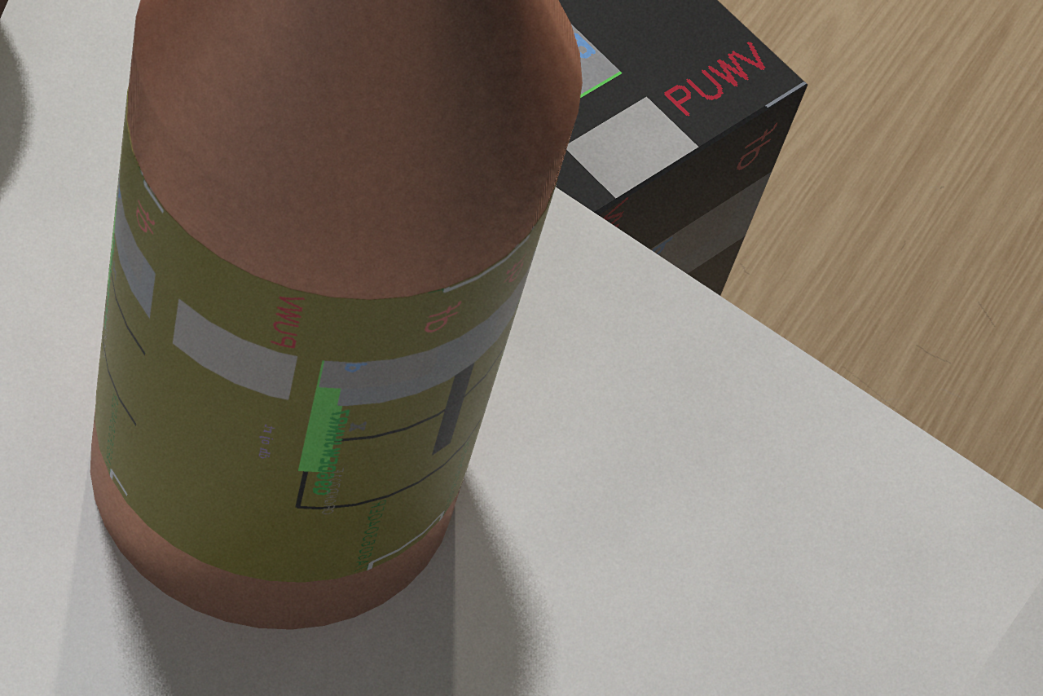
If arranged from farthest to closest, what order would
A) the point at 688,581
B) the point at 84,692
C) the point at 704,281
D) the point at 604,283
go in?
1. the point at 704,281
2. the point at 604,283
3. the point at 688,581
4. the point at 84,692

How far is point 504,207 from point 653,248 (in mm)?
264

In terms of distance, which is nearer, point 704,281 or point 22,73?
point 22,73

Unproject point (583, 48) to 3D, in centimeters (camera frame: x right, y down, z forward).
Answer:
(1.3, -6.5, 60.0)

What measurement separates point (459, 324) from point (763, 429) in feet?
0.358

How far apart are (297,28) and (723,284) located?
1.123 feet

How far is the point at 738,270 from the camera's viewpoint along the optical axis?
84.3 cm

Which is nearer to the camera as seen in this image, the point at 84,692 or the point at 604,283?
the point at 84,692

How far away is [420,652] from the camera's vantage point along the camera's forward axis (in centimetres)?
43.0

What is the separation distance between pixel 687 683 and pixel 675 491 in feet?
0.117

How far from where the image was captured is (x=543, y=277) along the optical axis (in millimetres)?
476

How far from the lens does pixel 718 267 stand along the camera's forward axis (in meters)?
0.655

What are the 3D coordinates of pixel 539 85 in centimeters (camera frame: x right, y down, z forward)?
(0.2, -3.3, 35.0)

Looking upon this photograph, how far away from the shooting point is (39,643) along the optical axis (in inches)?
16.49

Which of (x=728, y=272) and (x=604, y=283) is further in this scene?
(x=728, y=272)

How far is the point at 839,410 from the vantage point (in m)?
0.472

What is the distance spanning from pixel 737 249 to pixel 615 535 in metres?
0.216

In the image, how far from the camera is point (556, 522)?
0.448 m

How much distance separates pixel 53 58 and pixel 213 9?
149 millimetres

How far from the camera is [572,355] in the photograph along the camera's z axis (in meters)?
0.468

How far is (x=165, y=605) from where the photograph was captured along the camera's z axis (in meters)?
0.426

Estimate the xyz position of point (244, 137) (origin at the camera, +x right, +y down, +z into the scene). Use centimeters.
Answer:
(-3.4, -2.6, 34.1)

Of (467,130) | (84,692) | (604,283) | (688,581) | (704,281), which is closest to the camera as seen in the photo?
(467,130)
